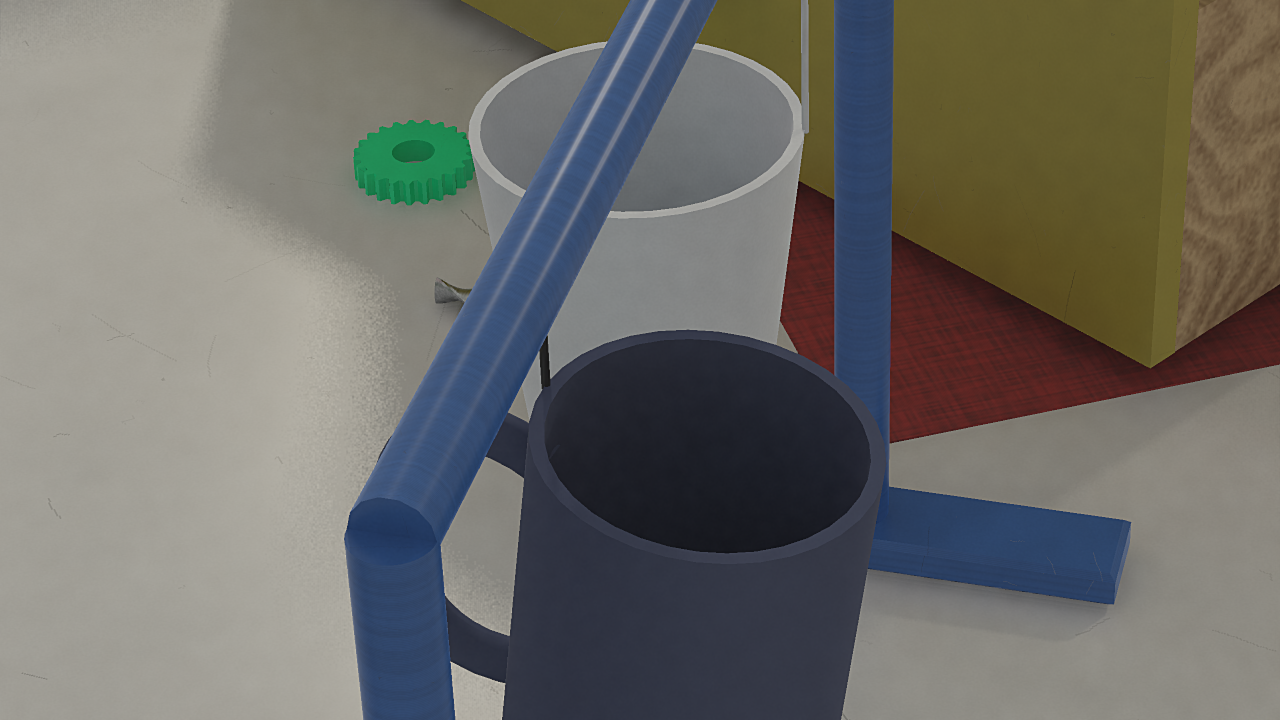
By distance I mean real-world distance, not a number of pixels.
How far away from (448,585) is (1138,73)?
0.854 feet

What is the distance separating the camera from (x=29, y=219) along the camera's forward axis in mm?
1229

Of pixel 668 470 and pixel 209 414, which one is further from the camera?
pixel 209 414

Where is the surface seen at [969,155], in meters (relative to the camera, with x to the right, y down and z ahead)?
(0.107, -0.066, 1.134)

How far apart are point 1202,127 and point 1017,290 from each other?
97 millimetres

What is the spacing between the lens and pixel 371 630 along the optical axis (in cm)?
60.5

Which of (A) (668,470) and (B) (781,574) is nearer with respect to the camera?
(B) (781,574)

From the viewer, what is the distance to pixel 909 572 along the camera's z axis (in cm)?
105.0

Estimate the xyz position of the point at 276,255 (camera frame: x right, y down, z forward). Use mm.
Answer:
(-125, -36, 1205)

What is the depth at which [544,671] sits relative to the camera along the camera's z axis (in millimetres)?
688

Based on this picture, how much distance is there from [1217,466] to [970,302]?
11.6 centimetres

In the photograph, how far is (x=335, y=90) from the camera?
50.90 inches

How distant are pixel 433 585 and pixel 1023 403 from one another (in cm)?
54.3

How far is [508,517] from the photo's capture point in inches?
42.63

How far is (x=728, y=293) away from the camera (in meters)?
0.896

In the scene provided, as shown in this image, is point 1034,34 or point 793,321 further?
point 793,321

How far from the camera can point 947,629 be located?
40.65 inches

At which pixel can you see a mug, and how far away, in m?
(692, 483), 0.726 m
